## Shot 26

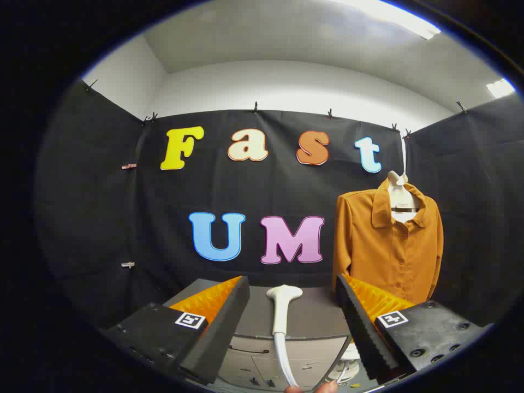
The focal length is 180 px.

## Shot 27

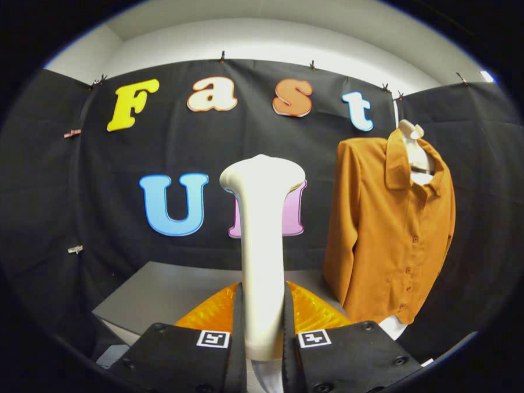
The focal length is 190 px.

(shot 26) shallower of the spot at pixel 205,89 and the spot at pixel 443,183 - The spot at pixel 443,183
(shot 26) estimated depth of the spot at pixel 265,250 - 96 centimetres
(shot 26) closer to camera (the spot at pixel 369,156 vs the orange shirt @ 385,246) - The orange shirt @ 385,246
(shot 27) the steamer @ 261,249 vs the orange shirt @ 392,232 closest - The steamer
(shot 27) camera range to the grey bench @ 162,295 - 35 centimetres
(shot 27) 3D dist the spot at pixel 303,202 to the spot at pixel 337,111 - 60 centimetres
